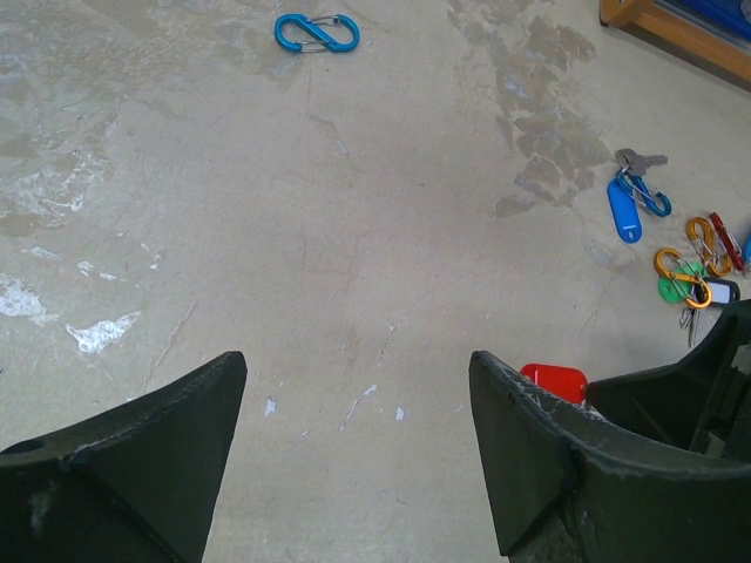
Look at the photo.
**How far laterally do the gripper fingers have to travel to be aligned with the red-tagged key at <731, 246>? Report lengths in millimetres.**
right by 283 millimetres

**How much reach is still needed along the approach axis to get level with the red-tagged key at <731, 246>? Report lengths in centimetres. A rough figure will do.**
18 centimetres

